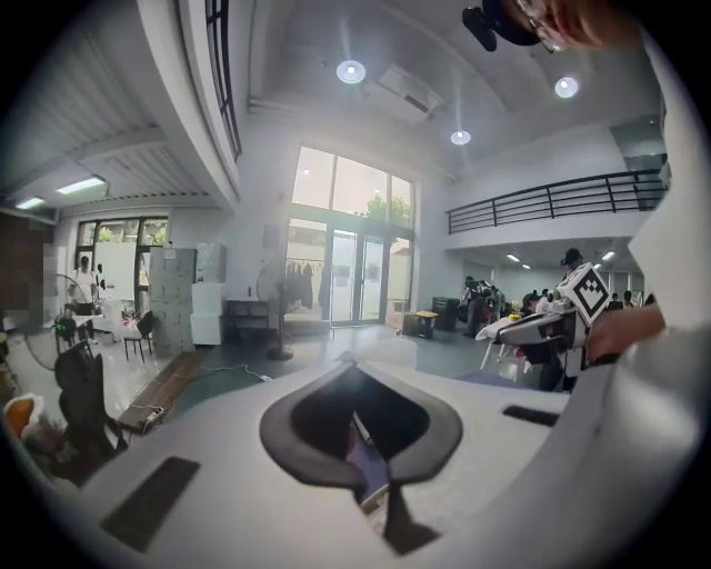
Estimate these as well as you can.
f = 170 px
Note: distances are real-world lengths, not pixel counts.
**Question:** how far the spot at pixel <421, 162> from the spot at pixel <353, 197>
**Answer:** 255 cm

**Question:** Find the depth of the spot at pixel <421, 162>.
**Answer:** 428 cm

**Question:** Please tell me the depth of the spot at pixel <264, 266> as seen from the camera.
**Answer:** 286 cm

